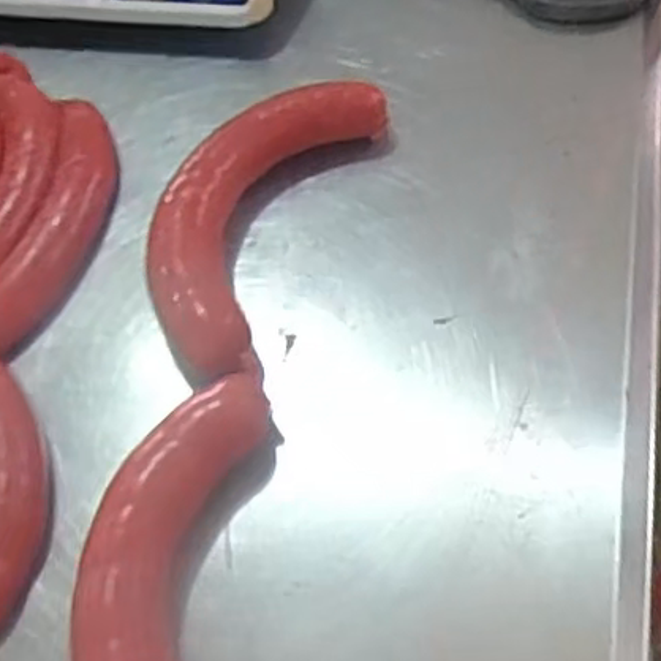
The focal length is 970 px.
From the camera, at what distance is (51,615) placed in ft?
1.541

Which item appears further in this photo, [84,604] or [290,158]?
[290,158]

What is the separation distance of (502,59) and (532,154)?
9.4cm

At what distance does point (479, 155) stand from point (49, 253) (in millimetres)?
268

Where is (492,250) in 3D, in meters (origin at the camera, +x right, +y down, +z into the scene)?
(0.096, -0.048, 0.567)

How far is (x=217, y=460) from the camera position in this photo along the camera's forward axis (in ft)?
1.573

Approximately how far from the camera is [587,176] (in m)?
0.582

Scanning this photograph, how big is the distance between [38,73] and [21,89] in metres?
0.030

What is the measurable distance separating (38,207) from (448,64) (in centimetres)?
28.6

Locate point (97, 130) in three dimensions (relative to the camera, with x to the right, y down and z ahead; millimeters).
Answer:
(-153, -132, 637)

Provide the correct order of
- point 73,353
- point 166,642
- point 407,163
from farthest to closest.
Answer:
1. point 407,163
2. point 73,353
3. point 166,642

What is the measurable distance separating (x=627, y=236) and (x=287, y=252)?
0.201 metres

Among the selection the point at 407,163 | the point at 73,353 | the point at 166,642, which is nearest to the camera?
the point at 166,642

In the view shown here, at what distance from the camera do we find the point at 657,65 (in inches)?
24.03

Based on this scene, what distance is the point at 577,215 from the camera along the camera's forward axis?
569 mm

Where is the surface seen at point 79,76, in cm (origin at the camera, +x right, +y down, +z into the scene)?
(-17.2, -17.5, 66.4)

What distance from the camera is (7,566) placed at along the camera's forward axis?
46.6 cm

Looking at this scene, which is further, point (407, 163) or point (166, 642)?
point (407, 163)

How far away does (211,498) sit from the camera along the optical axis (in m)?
0.473

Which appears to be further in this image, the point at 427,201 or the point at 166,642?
the point at 427,201

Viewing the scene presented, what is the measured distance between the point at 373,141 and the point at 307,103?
4.9cm

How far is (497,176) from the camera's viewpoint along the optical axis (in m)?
0.594

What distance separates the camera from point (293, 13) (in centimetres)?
93.1
